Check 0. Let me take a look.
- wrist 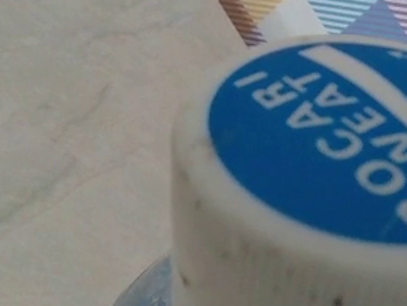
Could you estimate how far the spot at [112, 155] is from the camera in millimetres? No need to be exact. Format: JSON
{"value_mm": 506}
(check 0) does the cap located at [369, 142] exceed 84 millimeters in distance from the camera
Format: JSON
{"value": false}
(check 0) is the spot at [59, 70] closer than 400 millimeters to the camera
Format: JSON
{"value": false}
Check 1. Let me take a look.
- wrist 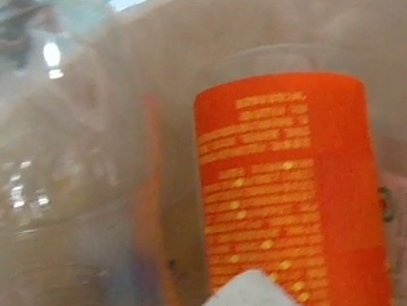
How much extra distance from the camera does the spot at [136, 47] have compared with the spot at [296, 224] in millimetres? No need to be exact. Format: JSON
{"value_mm": 31}
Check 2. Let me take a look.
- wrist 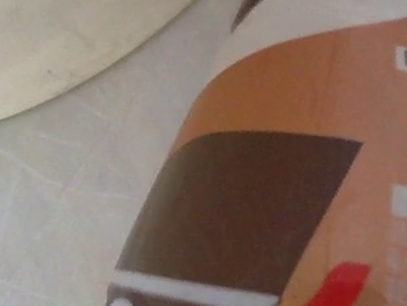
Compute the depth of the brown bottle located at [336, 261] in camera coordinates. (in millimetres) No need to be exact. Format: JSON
{"value_mm": 51}
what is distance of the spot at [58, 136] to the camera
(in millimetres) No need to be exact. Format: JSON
{"value_mm": 124}
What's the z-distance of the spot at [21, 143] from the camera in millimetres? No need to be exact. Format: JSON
{"value_mm": 127}
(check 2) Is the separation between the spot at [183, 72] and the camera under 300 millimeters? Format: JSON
{"value": true}
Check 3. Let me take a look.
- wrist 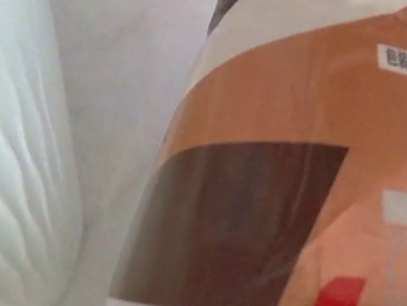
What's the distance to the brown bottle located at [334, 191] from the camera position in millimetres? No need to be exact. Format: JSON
{"value_mm": 57}
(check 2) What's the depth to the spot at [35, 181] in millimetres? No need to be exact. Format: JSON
{"value_mm": 124}
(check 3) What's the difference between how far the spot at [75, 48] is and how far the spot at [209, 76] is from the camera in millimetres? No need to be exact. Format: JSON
{"value_mm": 392}
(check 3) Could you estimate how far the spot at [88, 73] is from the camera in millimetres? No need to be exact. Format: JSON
{"value_mm": 451}
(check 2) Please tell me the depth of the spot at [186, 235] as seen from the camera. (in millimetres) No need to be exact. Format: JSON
{"value_mm": 61}
